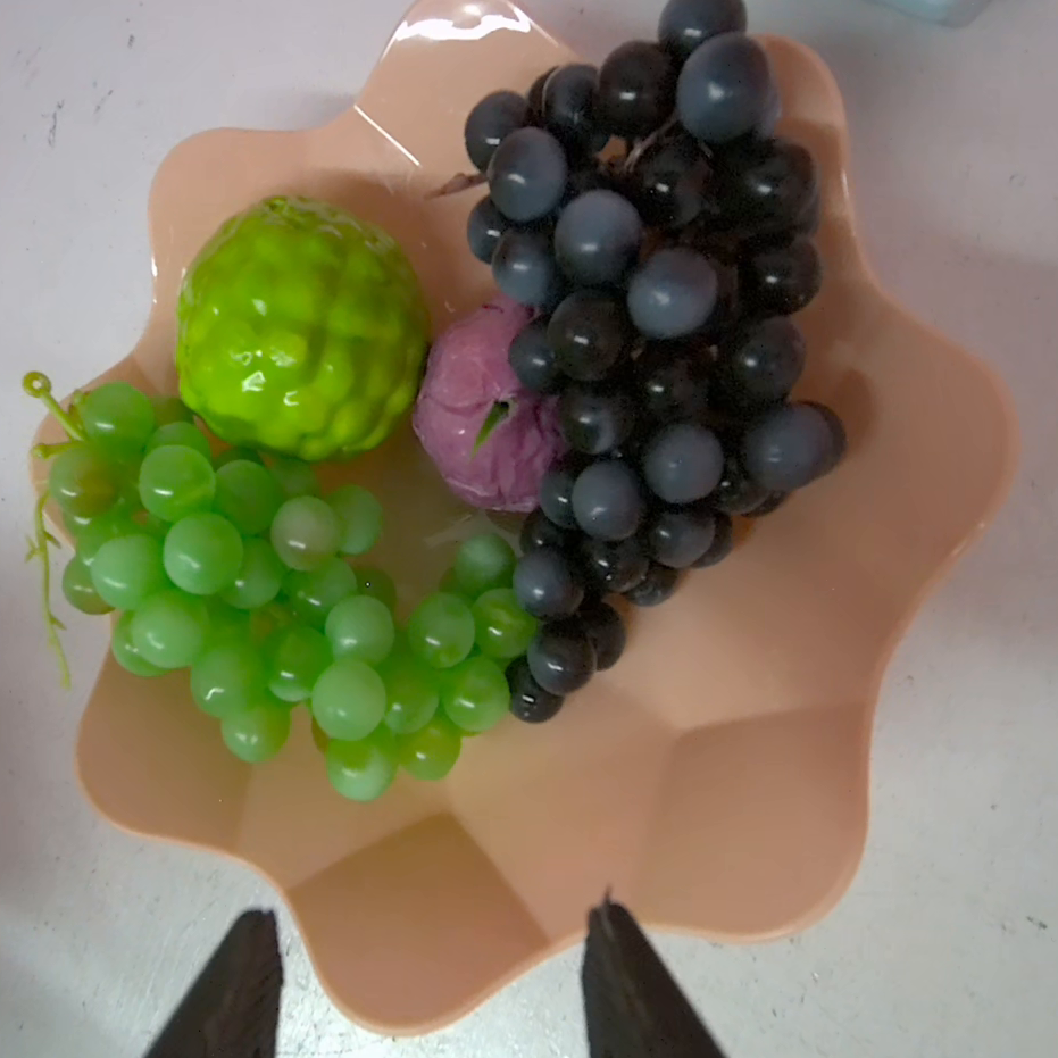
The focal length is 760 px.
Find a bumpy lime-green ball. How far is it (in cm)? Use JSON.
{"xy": [303, 314], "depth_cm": 19.6}
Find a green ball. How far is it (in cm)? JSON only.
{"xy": [349, 698], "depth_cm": 18.2}
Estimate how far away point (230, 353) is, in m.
0.199
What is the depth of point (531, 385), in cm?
18.8
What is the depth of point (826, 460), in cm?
16.8
